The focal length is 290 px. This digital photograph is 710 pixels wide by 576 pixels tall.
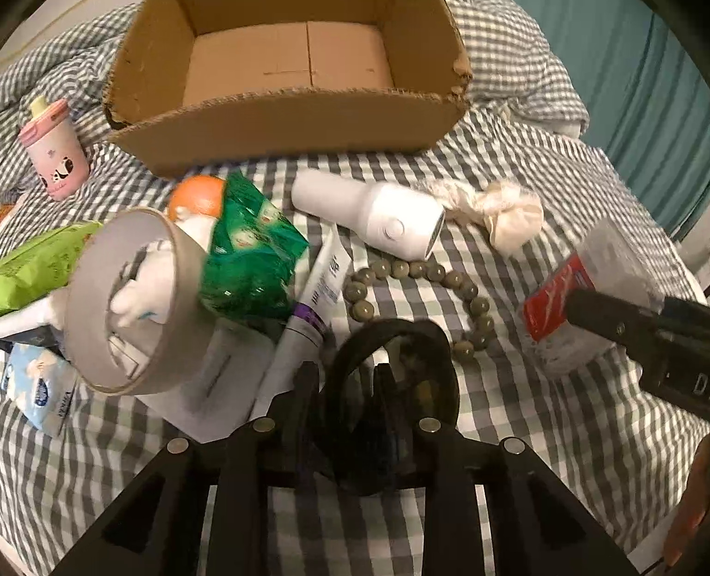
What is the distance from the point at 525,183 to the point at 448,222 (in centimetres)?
14.1

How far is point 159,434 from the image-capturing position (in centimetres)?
10.3

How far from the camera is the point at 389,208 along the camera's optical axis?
154 millimetres

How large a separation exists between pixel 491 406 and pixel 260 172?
0.807ft

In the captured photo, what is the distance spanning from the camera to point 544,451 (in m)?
0.118

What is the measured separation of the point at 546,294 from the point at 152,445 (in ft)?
0.720

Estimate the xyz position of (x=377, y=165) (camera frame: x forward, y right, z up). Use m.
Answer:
(0.243, 0.021, 0.112)

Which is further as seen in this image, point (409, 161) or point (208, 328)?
point (409, 161)

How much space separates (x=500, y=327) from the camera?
0.155 m

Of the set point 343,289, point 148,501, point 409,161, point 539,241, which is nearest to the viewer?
point 148,501

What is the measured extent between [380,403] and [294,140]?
20.7 centimetres

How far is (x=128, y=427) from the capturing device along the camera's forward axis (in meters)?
0.099

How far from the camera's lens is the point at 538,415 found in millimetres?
131

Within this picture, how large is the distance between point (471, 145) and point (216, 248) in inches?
12.08

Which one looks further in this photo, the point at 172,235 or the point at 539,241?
the point at 539,241

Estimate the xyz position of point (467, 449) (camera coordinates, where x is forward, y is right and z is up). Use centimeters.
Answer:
(6.8, 3.3, -4.6)

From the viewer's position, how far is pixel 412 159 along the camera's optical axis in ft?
0.844

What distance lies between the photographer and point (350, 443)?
0.103m

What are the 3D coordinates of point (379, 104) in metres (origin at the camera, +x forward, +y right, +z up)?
(0.165, 0.018, 0.126)

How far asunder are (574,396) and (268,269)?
20.5 cm

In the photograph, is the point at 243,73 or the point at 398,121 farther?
the point at 243,73

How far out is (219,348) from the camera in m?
0.131

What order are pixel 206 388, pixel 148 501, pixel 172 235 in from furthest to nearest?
pixel 206 388 → pixel 172 235 → pixel 148 501
